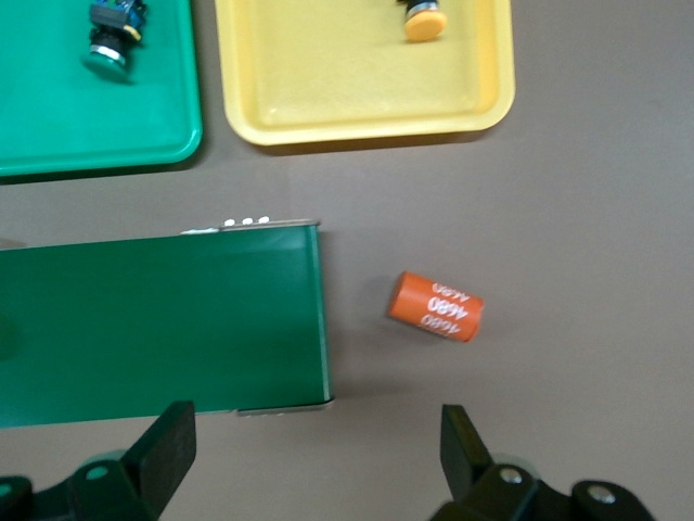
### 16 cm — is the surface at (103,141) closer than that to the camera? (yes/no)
No

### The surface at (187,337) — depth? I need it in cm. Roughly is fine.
35 cm

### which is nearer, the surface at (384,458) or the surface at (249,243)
The surface at (249,243)

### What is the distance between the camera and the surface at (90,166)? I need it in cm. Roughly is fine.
38 cm

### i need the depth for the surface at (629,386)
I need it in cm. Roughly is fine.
43 cm

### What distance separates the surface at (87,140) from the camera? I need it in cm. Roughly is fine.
40 cm

